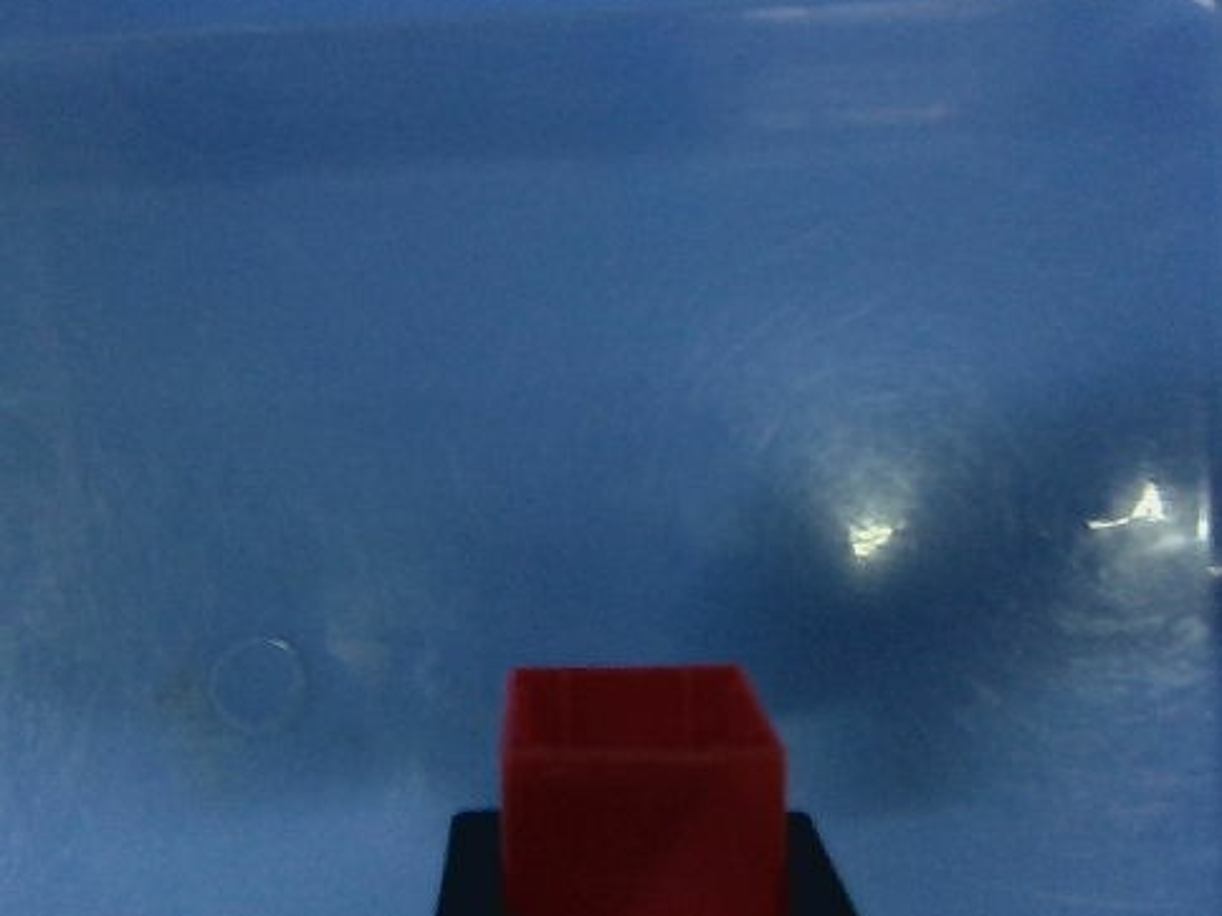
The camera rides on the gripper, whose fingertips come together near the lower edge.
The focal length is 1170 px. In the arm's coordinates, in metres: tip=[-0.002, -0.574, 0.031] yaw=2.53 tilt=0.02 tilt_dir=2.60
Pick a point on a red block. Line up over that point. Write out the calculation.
Red block: pixel (643, 828)
Where the gripper would land: (643, 872)
Error right in the image: about -0.002 m
Error up in the image: about 0.019 m
Image right, in the arm's axes = (cos(yaw), sin(yaw)) = (cos(2.53), sin(2.53)) = (-0.819, 0.574)
Image up, in the arm's axes = (-sin(yaw), cos(yaw)) = (-0.574, -0.819)
Move = error right * image right + error up * image up = -0.002 * (-0.819, 0.574) + 0.019 * (-0.574, -0.819) = (-0.009, -0.017) m
Goal = tip + move = (-0.002, -0.574) + (-0.009, -0.017) = (-0.011, -0.591) m
Distance to move = sqrt((-0.009)^2 + (-0.017)^2) = 0.019 m
Lined up to begin with (within 0.02 m)? 0.019 < 0.02, so yes
